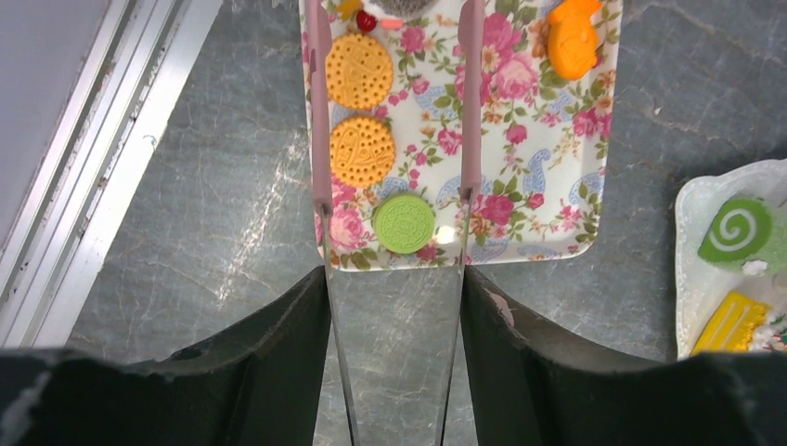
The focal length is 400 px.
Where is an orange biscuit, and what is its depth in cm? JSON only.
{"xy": [359, 65], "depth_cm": 25.8}
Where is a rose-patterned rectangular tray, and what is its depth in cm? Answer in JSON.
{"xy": [545, 113], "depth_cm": 29.3}
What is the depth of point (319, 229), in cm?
28.4
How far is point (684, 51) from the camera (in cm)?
29.8
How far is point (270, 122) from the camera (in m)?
0.27
